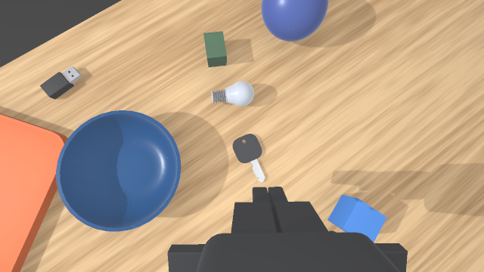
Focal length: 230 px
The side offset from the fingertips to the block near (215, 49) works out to 45 millimeters left.
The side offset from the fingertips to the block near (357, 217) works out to 82 millimeters right.
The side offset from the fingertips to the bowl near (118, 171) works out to 136 millimeters left.
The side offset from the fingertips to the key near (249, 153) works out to 12 millimeters left.
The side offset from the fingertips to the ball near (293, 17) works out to 25 millimeters right.
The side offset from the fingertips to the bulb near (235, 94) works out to 26 millimeters left.
